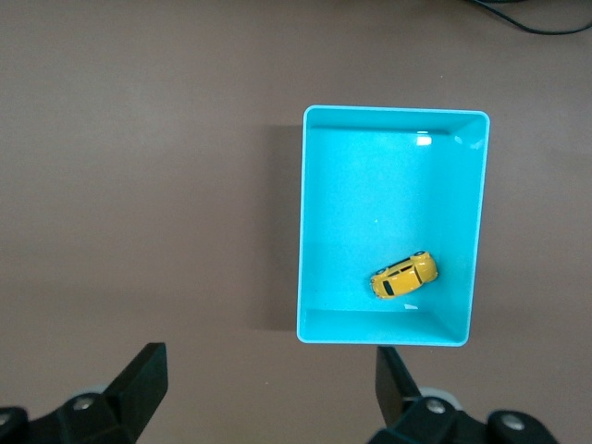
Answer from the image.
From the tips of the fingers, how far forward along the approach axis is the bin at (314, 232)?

0.421 m

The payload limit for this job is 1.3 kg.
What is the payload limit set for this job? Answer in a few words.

1.3 kg

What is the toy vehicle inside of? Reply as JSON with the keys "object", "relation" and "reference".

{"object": "toy car", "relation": "in", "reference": "blue bin"}

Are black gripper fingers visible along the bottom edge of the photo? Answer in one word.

Yes

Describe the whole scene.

A bright blue rectangular bin sits on a plain brownish surface, with a small yellow toy car inside it. Two black gripper fingers reach in from the bottom edge, and a dark cable runs across the top right corner.

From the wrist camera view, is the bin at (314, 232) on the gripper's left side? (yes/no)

no

